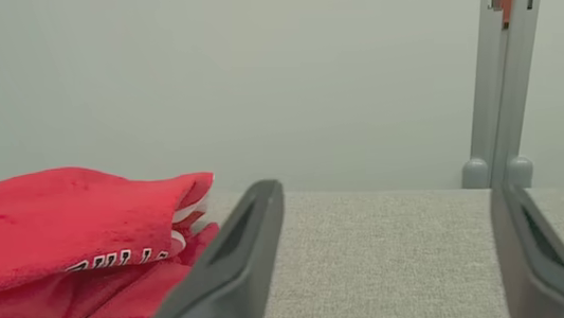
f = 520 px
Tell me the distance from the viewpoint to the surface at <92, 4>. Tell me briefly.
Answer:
About 735 mm from the camera.
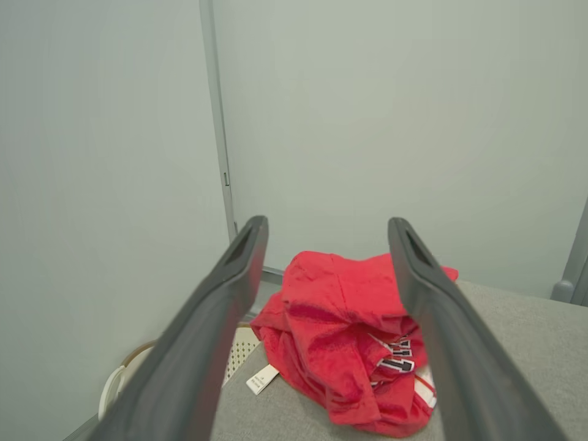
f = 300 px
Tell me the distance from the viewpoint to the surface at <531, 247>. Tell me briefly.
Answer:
About 642 mm from the camera.
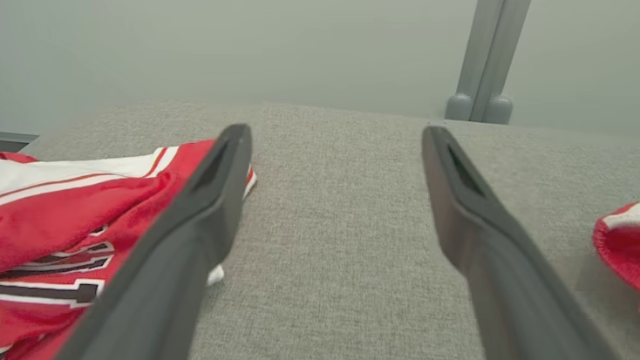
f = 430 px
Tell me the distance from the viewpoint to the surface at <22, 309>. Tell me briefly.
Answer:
About 178 mm from the camera.
